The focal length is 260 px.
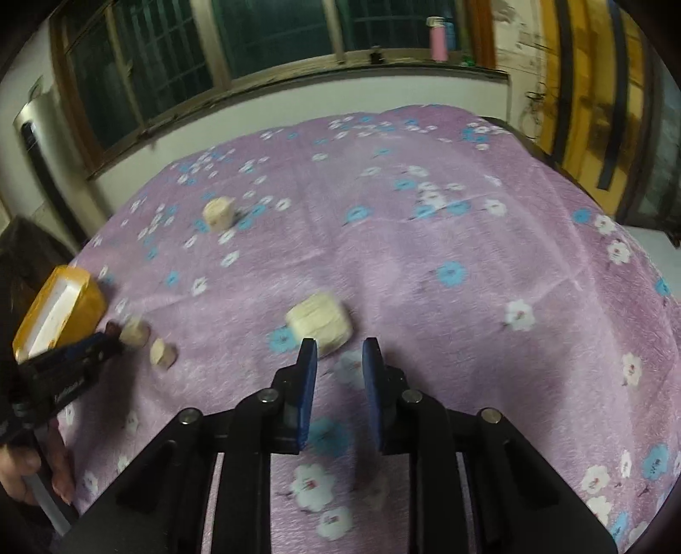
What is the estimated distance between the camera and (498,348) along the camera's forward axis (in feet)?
0.404

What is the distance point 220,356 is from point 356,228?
0.448 ft

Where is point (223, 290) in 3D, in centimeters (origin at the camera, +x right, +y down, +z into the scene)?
(-9.3, 0.8, 19.9)

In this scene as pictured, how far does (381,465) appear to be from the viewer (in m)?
0.101

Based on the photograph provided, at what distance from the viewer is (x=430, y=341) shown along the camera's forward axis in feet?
0.449

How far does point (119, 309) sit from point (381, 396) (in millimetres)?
284

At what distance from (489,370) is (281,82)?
1254mm

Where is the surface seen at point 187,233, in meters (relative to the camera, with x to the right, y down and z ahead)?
(-0.183, -0.058, 0.279)

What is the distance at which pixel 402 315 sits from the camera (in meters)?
0.149

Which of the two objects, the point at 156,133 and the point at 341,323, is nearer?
the point at 341,323

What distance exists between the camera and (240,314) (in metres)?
0.180

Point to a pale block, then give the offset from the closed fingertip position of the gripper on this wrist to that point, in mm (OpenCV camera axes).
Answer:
(320, 323), offset (-10, -14, 13)

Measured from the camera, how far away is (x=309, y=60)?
887 mm

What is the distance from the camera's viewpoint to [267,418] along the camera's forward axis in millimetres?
68

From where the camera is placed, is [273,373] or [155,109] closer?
[273,373]

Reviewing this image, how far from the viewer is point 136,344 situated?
16.9 cm

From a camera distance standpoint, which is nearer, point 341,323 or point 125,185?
point 341,323

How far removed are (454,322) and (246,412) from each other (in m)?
0.123
